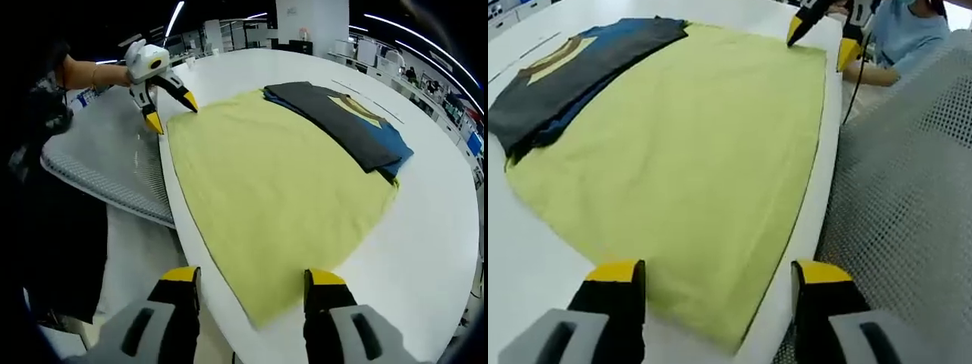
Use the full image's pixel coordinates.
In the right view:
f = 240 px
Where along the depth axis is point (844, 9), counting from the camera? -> 0.246 m
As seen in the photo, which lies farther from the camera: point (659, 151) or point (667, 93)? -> point (667, 93)
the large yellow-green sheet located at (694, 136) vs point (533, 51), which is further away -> point (533, 51)
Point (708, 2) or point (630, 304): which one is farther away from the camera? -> point (708, 2)
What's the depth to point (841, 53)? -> 0.246 m
